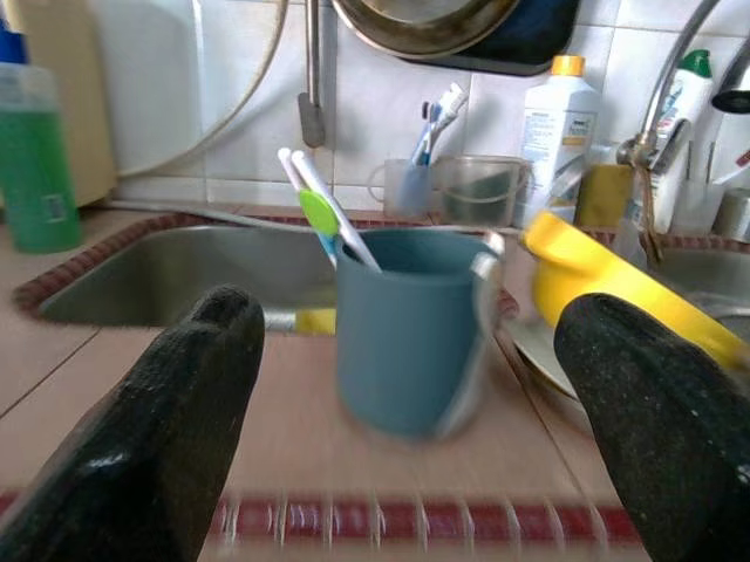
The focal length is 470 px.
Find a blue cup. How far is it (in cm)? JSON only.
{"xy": [411, 327], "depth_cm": 20.8}
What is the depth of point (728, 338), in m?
0.259
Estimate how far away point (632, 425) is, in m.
0.076
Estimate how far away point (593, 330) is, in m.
0.089
